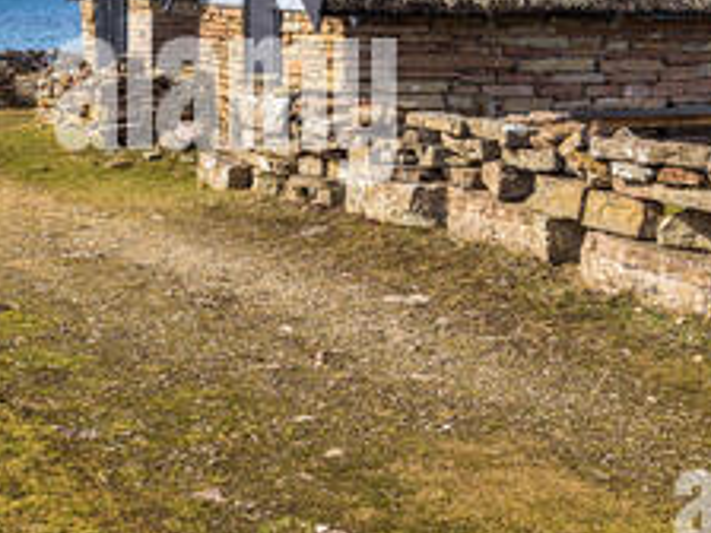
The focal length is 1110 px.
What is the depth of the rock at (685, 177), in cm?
864.1
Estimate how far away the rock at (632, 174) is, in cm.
909.0
